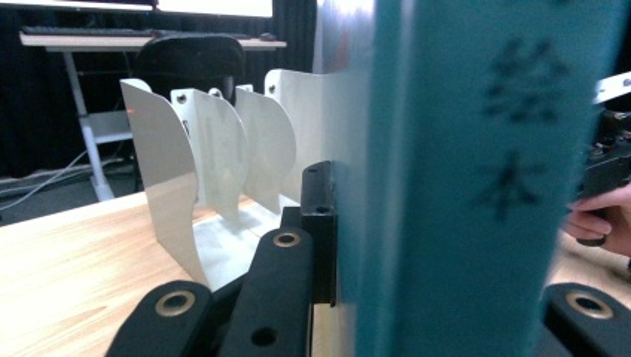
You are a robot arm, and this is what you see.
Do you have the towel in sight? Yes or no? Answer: No
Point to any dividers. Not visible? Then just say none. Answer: (216, 149)
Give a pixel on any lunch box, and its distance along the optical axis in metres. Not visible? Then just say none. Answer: none
